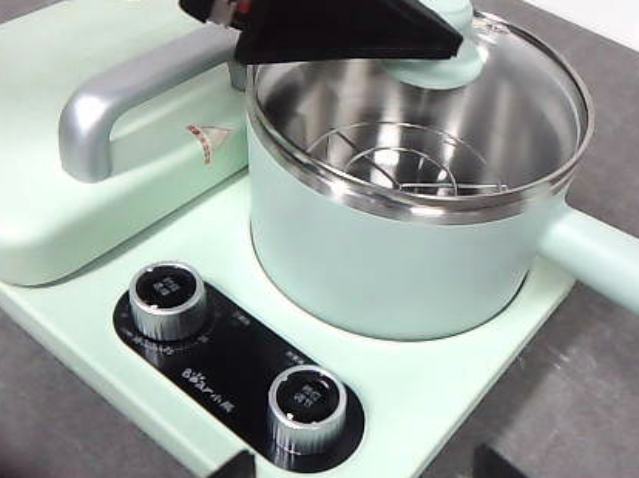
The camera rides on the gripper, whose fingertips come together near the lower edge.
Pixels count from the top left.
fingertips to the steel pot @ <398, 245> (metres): 0.173
